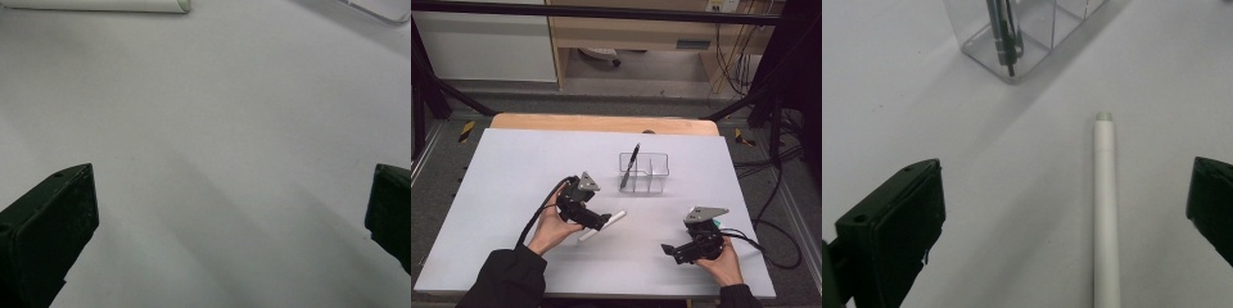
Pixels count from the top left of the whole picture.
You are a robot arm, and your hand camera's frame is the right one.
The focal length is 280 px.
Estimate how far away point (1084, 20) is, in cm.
22.7
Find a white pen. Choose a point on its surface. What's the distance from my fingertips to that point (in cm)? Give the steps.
Where the fingertips would meet: at (1060, 172), depth ≈ 11.4 cm
White pen: at (1106, 212), depth ≈ 15.0 cm
Forward = object depth − fingertip depth = 15.0 − 11.4 = 3.6 cm
Right of the fingertips ≈ 2.8 cm
Down from the fingertips ≈ 2.4 cm
Straight-line distance = √(forward² + right² + down²) = √(3.6² + 2.8² + 2.4²) = 5.2 cm
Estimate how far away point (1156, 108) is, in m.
0.191
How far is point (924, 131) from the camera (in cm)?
18.5
